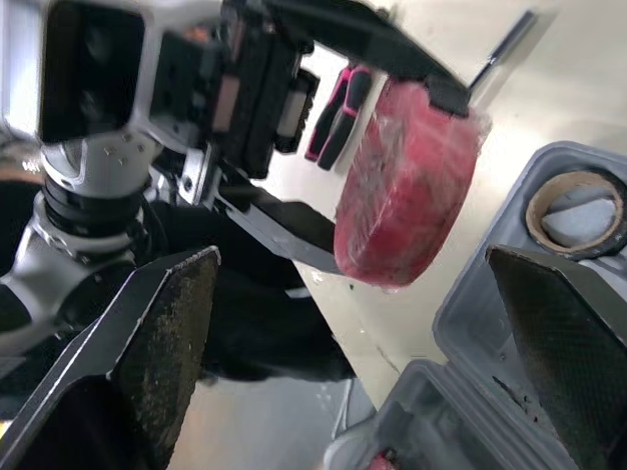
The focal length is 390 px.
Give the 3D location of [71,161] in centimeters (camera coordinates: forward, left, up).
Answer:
(21.8, 13.6, 4.1)

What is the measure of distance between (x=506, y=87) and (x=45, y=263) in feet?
1.058

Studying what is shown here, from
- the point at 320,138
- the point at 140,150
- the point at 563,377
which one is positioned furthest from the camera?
the point at 320,138

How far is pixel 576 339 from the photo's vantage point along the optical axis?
2.66 inches

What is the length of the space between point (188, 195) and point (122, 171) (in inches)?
4.22

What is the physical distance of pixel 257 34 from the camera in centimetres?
13.9

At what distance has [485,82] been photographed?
25.4 centimetres

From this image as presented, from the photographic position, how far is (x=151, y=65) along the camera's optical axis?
0.452 ft

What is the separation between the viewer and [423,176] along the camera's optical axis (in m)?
0.086

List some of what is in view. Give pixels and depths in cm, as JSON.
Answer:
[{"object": "tape roll", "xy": [579, 207], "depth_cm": 17.6}]

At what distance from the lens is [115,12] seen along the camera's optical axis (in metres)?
0.116

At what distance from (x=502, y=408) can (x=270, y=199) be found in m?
0.141

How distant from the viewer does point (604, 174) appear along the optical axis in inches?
6.60

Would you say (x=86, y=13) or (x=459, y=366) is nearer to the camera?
(x=86, y=13)

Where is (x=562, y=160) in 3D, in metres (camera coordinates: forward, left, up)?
(0.183, -0.118, 0.035)

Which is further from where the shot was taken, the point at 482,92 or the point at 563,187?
the point at 482,92

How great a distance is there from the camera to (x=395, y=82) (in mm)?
113

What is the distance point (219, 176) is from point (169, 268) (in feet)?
0.275
